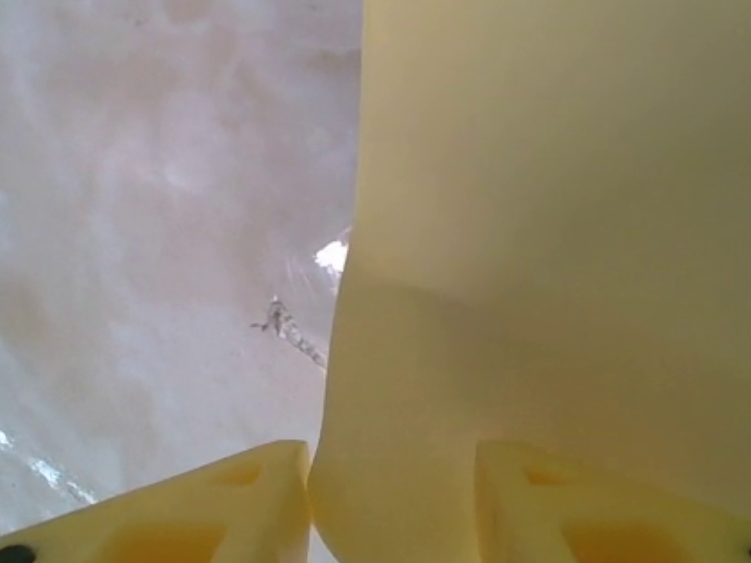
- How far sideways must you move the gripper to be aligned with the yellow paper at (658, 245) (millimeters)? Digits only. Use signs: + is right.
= 30
